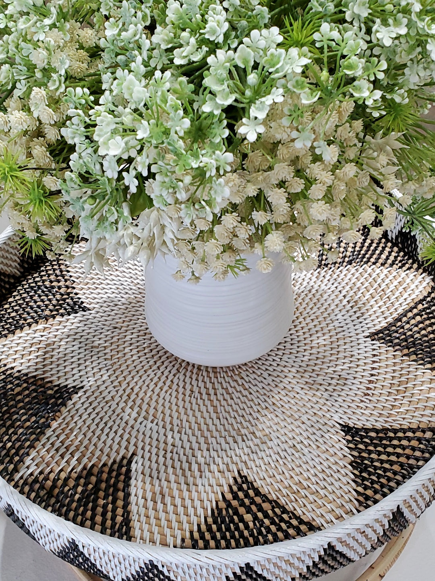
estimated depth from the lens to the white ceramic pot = 0.750 metres
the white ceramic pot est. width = 0.135 metres
